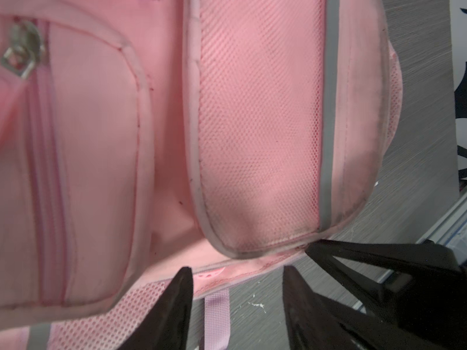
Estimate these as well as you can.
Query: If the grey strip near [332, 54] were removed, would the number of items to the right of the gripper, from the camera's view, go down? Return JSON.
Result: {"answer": "yes"}
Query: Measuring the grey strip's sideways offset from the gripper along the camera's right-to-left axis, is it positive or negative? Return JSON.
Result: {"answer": "negative"}
